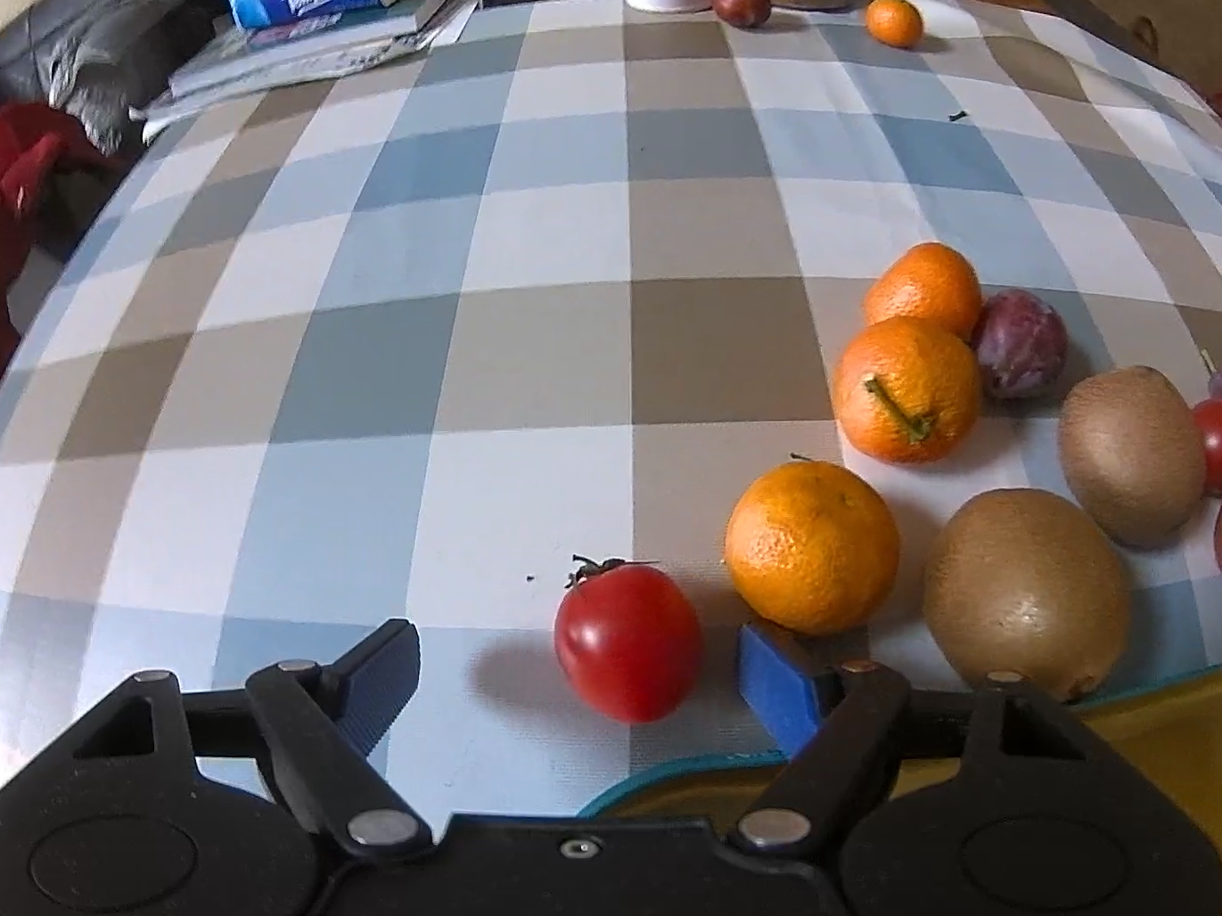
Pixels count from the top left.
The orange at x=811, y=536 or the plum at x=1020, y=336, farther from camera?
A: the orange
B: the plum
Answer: B
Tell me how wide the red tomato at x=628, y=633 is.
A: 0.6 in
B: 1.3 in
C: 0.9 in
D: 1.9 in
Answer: B
